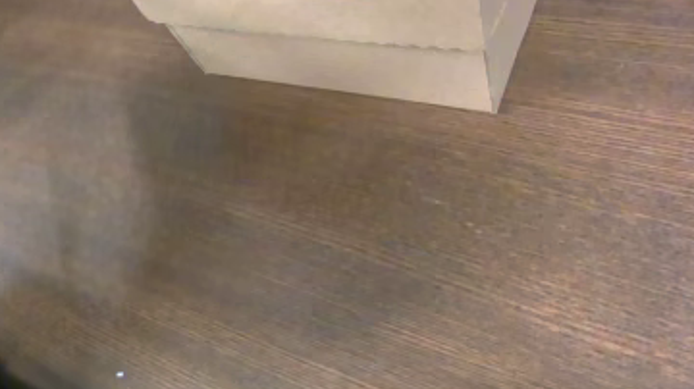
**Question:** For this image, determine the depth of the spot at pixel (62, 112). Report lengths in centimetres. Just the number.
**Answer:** 44.5

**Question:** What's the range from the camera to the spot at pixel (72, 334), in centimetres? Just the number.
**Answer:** 36.1

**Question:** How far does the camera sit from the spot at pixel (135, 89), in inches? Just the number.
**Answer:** 17.0

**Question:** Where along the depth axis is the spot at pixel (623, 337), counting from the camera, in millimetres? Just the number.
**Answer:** 281

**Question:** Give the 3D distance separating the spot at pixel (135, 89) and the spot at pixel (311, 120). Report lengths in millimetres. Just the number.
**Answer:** 144

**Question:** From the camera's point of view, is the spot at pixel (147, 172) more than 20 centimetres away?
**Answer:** yes

